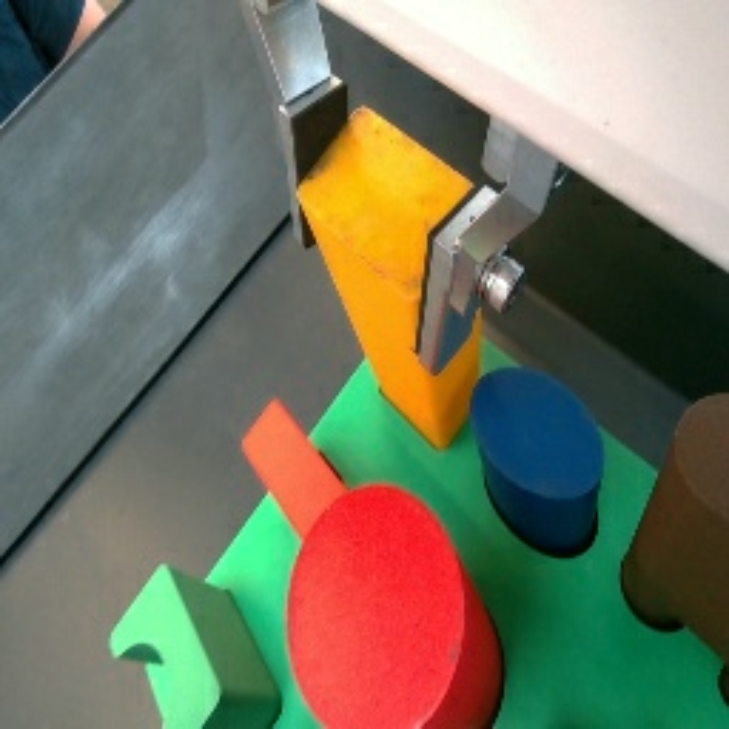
<question>Could you estimate how far the point at (568, 525) is from the camera?</question>
<answer>7.0 inches.</answer>
<question>Could you estimate how far the point at (579, 701) is from the camera?</question>
<answer>7.0 inches.</answer>
<question>Could you estimate how far the point at (232, 536) is from the camera?</question>
<answer>12.6 inches.</answer>
<question>Could you estimate how far the point at (548, 482) is from the camera?</question>
<answer>6.5 inches.</answer>
<question>Could you estimate how far the point at (545, 420) is from the camera?</question>
<answer>6.9 inches.</answer>
<question>Could you estimate how far the point at (588, 616) is from the camera?</question>
<answer>7.4 inches.</answer>
<question>Camera-to-point at (565, 545) range?</question>
<answer>7.6 inches.</answer>
<question>distance the point at (545, 420) and the point at (232, 536)</question>
<answer>9.1 inches.</answer>
